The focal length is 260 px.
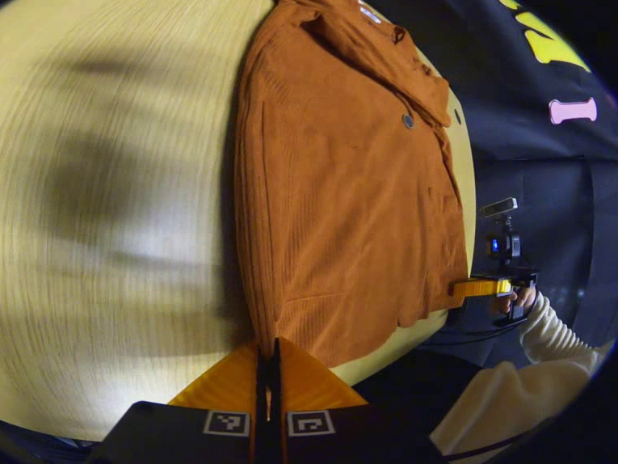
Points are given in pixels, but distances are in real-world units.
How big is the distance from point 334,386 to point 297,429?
0.109 ft

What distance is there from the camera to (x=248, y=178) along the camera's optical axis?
12.3 cm

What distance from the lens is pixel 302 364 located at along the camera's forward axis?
9.8 cm

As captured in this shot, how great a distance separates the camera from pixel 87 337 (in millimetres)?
88

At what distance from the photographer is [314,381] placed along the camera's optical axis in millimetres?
86

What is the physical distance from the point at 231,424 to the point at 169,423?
1.8cm

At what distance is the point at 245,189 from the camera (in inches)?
4.84

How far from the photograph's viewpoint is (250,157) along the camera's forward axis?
0.124 meters

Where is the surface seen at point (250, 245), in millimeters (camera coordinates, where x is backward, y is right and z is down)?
(-123, -29, 7)

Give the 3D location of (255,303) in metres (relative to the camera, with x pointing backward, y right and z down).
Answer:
(-0.122, -0.026, 0.040)

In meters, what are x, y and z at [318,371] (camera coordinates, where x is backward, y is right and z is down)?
(-0.093, 0.006, 0.065)

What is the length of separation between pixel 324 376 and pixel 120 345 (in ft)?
0.362

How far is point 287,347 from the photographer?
115mm

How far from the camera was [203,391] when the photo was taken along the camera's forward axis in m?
0.070

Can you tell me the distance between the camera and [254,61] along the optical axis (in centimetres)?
13.0
